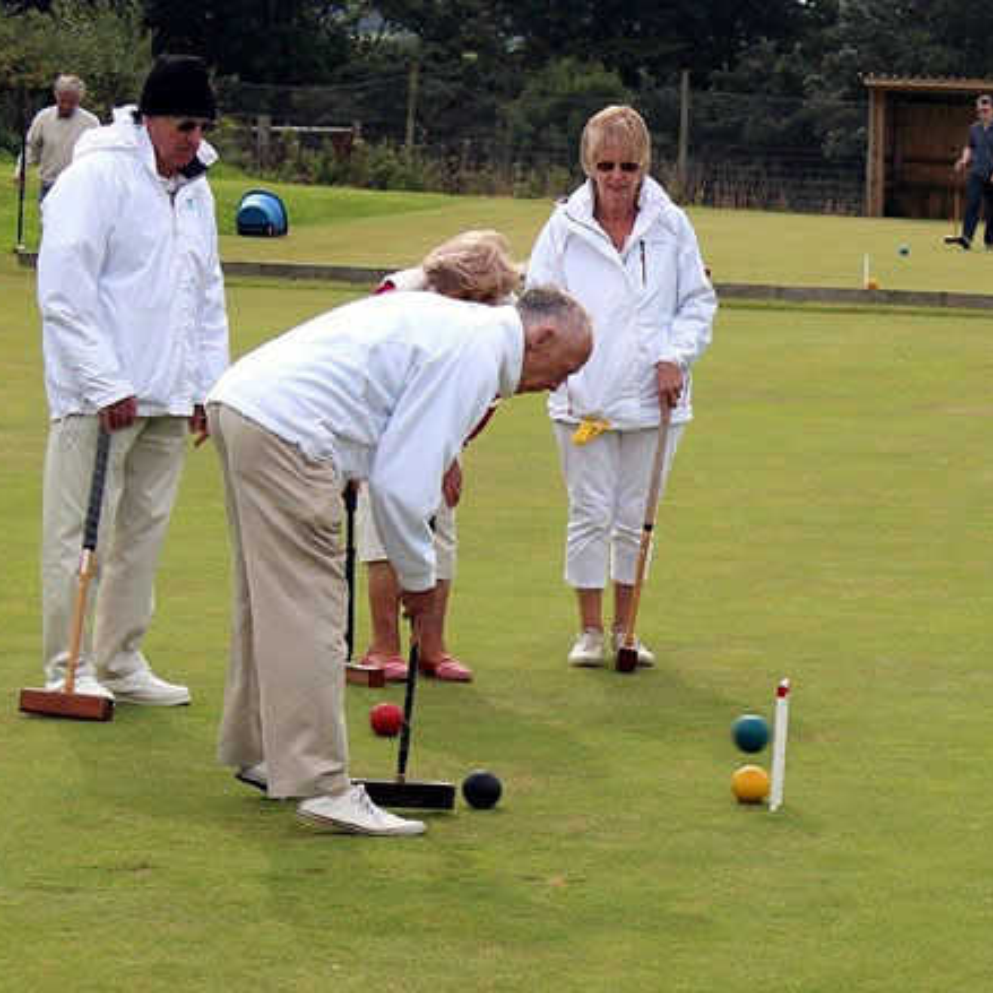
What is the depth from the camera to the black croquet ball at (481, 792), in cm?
855.9
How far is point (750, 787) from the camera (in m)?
8.69
